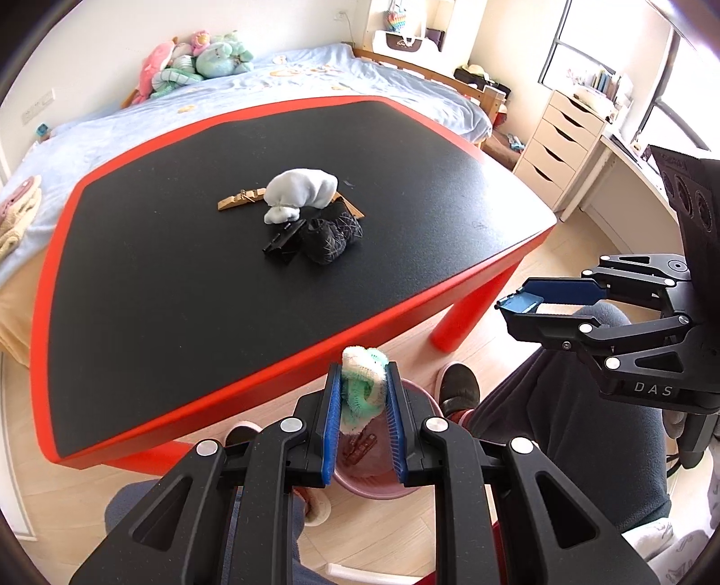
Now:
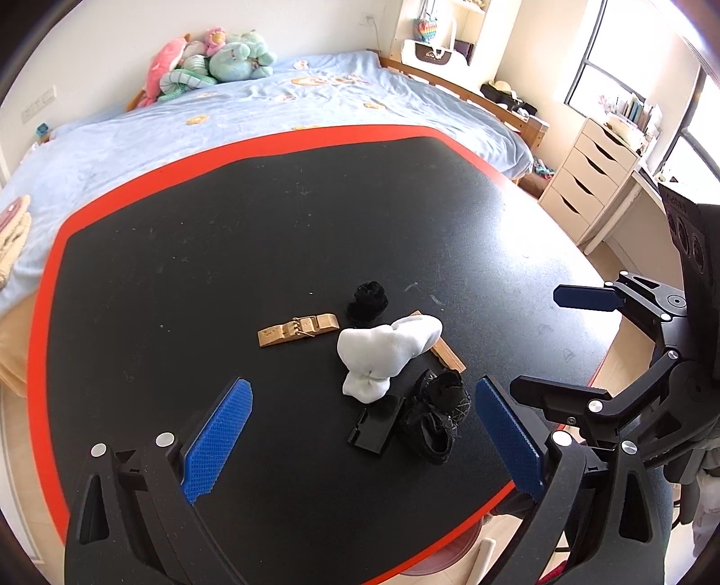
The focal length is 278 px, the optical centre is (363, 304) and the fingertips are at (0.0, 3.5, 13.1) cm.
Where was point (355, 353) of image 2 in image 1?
[270, 189]
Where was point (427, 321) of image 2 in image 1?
[323, 173]
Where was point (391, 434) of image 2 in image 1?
[295, 245]
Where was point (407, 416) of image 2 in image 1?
[305, 227]
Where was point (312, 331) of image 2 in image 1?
[252, 197]
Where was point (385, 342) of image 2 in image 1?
[287, 176]
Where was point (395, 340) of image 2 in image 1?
[293, 175]
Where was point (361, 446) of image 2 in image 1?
[270, 250]
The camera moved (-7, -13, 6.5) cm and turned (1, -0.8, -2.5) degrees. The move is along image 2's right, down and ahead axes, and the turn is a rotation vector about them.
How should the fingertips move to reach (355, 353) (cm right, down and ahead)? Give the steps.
Match in image 1: (270, 189)
Lens distortion: too large to triangulate
Estimated depth ≈ 15.9 cm
Right of the camera = (x - centre x) * depth / focal length = (355 - 363) * 15.9 / 278 = -0.5 cm
Down from the camera = (y - centre y) * depth / focal length = (353 - 304) * 15.9 / 278 = 2.8 cm
Offset = (right, down, depth) - fingertips = (-0.5, 2.8, 15.9) - (0.0, 3.5, 13.1) = (-0.5, -0.7, 2.8) cm
Between the fingers? no
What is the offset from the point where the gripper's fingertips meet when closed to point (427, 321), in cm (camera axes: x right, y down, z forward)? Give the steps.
Match in image 1: (323, 173)
Lens distortion: too large to triangulate
Estimated depth ≈ 17.2 cm
Right of the camera = (x - centre x) * depth / focal length = (427 - 363) * 17.2 / 278 = 4.0 cm
Down from the camera = (y - centre y) * depth / focal length = (321 - 304) * 17.2 / 278 = 1.1 cm
Offset = (right, down, depth) - fingertips = (4.0, 1.1, 17.2) - (0.0, 3.5, 13.1) = (4.0, -2.4, 4.1) cm
Between the fingers? no
